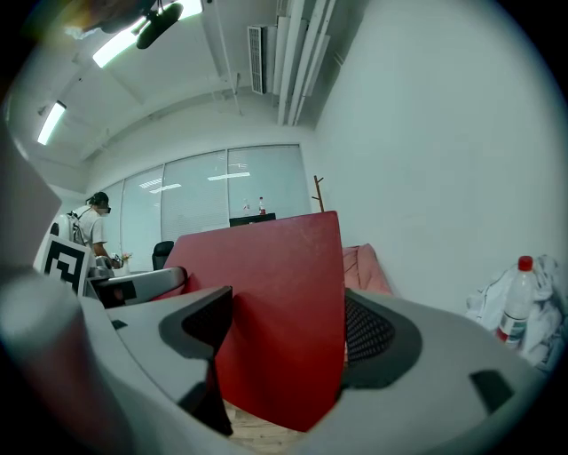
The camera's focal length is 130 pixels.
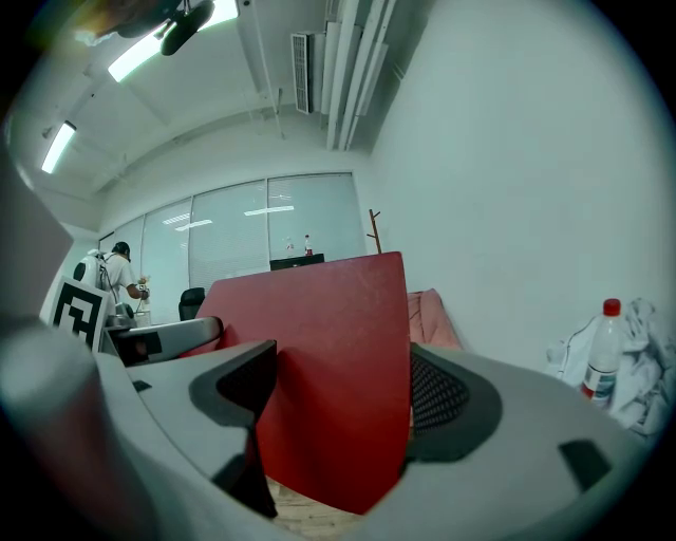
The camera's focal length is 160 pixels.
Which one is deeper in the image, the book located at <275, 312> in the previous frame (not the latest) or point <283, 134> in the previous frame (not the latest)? I'd go with point <283, 134> in the previous frame (not the latest).
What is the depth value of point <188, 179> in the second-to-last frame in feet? 5.3 feet.
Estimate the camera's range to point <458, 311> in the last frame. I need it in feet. The depth is 2.8 feet.
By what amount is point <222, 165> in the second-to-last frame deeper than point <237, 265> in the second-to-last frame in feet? Around 5.2 feet, I think.
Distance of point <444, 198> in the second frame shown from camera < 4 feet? Yes.
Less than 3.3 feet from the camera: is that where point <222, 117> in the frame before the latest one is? No.
